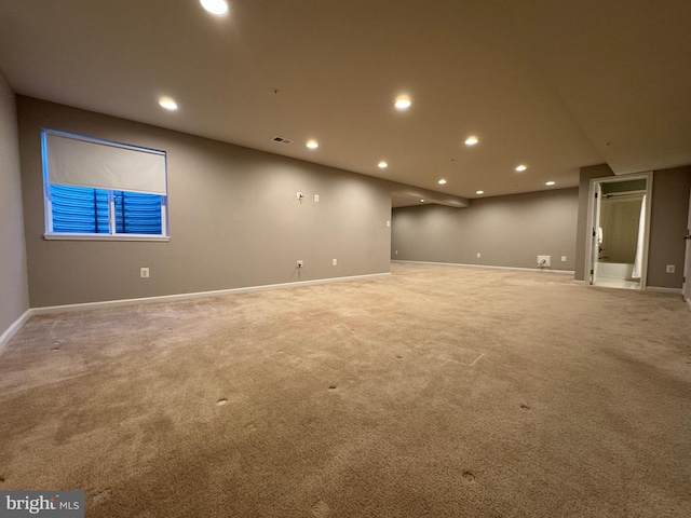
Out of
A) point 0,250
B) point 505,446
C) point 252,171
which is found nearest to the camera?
point 505,446

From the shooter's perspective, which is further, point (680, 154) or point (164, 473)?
point (680, 154)

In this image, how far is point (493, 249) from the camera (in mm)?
9258

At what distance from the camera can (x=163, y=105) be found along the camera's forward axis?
324cm

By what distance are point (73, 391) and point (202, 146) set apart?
147 inches

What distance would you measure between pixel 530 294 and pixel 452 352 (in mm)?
3516

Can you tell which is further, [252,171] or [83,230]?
[252,171]

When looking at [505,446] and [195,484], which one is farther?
[505,446]

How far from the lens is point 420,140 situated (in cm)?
434

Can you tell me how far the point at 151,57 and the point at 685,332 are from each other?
569cm

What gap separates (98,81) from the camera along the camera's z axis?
2.76 metres

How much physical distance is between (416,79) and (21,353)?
13.6 feet

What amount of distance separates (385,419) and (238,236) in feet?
13.2

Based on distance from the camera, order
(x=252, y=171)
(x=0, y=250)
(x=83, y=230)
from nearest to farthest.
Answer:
(x=0, y=250), (x=83, y=230), (x=252, y=171)

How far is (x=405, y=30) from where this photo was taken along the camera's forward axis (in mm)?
2051

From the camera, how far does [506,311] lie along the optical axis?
354 centimetres

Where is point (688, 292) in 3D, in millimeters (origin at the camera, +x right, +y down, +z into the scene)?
(5132, 509, 4070)

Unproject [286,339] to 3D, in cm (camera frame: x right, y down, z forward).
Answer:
(-54, 74, 249)

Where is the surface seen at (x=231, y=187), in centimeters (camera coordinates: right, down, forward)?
(-190, -120, 455)

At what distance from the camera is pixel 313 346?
2.31 metres

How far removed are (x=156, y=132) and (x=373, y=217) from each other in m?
4.51

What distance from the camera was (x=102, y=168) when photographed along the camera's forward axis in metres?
3.52

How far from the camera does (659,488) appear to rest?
0.99 m
